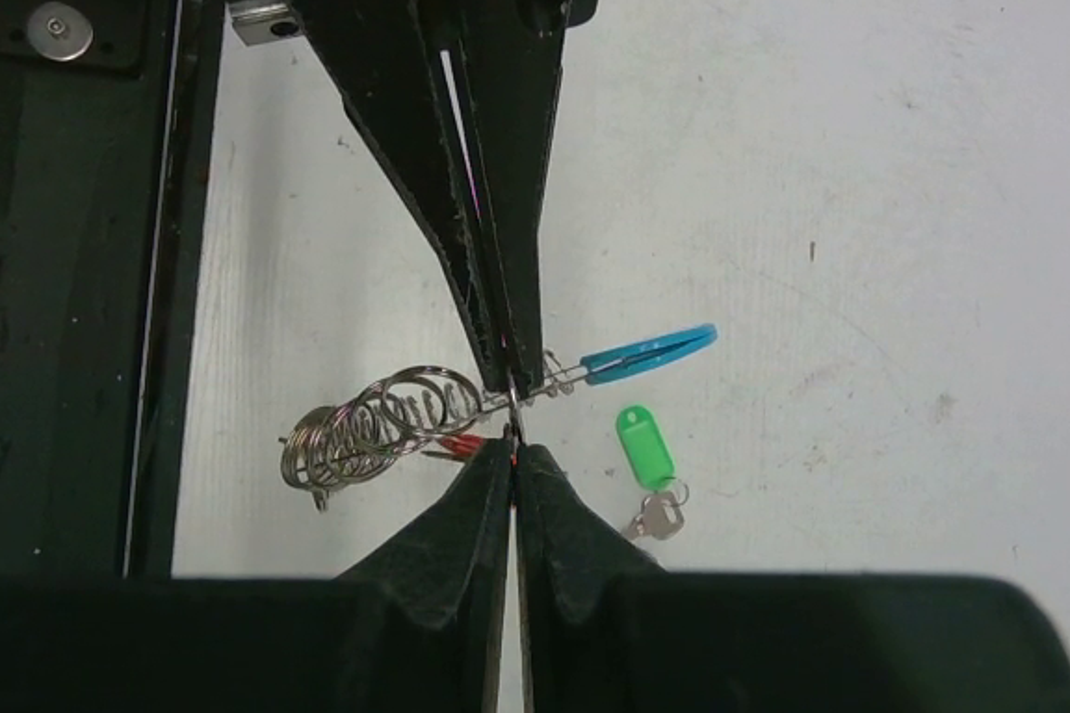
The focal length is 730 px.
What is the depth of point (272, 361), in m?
0.37
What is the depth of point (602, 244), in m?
0.41
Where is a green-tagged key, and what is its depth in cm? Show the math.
Location: (645, 446)
Edge pixels: (628, 407), (663, 489)
Size in the image = √((663 - 628)² + (489 - 407)²) = 89 px
Real size ≈ 5.0 cm
Distance = focal length · real size / size in the image = 730 · 5.0 / 89 = 41.0 cm
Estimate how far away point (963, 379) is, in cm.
46.0
